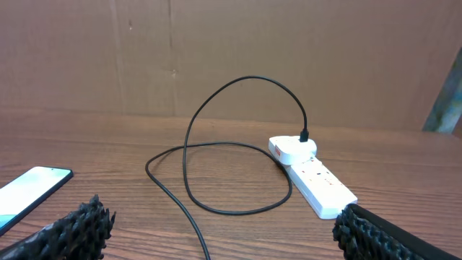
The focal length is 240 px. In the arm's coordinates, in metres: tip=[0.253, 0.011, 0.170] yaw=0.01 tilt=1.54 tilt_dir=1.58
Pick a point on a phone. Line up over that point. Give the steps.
Phone: at (31, 188)
Where the gripper would land: below the image
Error right in the image ~ -0.297 m
Error up in the image ~ 0.205 m
Image right, in the arm's axes = (cos(yaw), sin(yaw)) = (cos(0.01), sin(0.01)) = (1.000, 0.010)
Image up, in the arm's axes = (-sin(yaw), cos(yaw)) = (-0.010, 1.000)
Move = error right * image right + error up * image up = -0.297 * (1.000, 0.010) + 0.205 * (-0.010, 1.000) = (-0.299, 0.202) m
Target = tip + move = (0.253, 0.011) + (-0.299, 0.202) = (-0.046, 0.213) m
Length of the move = sqrt((-0.299)**2 + 0.202**2) = 0.361 m
Already lined up (within 0.02 m)? 0.361 >= 0.02, so no
